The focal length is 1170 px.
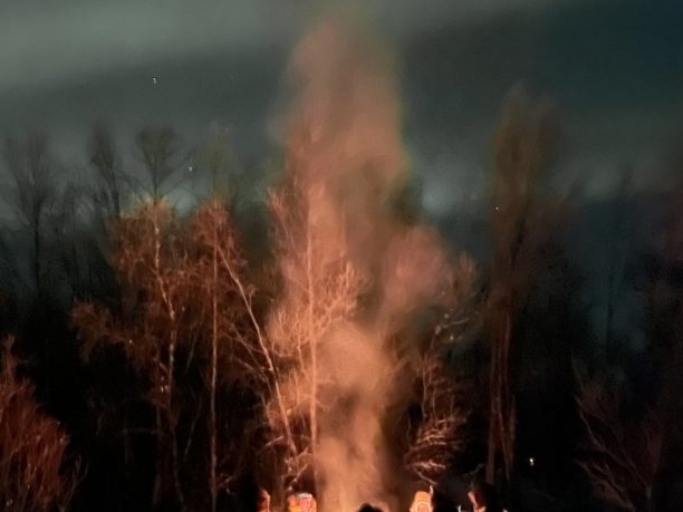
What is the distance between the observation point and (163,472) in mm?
29440

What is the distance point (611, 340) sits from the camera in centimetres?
3991

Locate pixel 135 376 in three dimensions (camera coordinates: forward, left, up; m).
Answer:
(32.00, 5.68, -3.33)

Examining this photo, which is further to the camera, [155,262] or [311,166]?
[155,262]

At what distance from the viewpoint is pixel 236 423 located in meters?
30.2

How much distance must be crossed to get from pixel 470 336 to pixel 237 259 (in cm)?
574

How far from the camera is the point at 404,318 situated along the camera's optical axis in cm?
2372

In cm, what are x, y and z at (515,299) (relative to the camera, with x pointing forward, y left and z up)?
(3081, -454, -114)

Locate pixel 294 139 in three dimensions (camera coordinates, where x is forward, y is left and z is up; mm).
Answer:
(22509, 915, 2232)

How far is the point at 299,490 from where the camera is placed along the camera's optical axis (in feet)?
79.1

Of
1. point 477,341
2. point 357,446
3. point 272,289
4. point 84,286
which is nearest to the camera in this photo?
point 357,446

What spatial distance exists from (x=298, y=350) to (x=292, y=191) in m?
3.23

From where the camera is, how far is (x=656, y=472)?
21834mm

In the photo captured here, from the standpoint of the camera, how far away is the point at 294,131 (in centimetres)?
2250

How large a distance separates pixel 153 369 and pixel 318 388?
670cm

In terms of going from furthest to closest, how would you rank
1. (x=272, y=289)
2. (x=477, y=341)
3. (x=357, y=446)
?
1. (x=477, y=341)
2. (x=272, y=289)
3. (x=357, y=446)

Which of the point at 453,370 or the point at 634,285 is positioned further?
the point at 453,370

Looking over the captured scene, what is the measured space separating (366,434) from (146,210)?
8.72 meters

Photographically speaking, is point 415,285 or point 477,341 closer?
point 415,285

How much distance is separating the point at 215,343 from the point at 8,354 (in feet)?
23.6

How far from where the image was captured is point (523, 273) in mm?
29967

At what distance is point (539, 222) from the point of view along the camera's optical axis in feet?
95.2

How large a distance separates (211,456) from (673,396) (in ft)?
38.7
